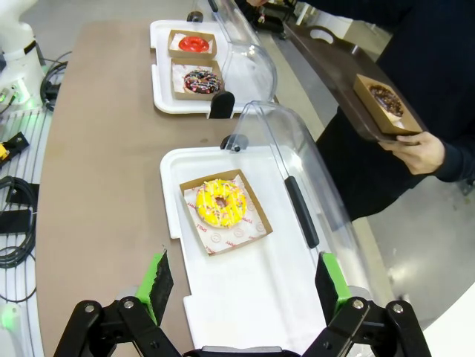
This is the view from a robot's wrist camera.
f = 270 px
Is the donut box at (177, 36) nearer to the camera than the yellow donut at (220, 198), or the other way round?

The yellow donut, it seems.

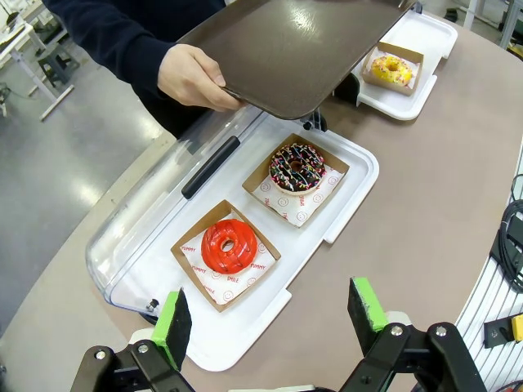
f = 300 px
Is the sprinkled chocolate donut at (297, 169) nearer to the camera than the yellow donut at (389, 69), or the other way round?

The sprinkled chocolate donut, it seems.

